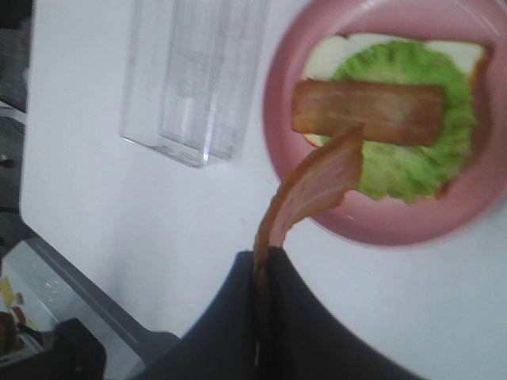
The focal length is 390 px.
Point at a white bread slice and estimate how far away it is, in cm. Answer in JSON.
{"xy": [333, 51], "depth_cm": 32.3}
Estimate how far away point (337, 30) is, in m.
0.334
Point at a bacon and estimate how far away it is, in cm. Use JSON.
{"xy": [397, 114], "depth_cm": 28.6}
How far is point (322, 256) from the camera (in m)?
0.364
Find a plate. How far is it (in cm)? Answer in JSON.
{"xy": [386, 222], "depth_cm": 32.0}
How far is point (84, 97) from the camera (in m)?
0.589
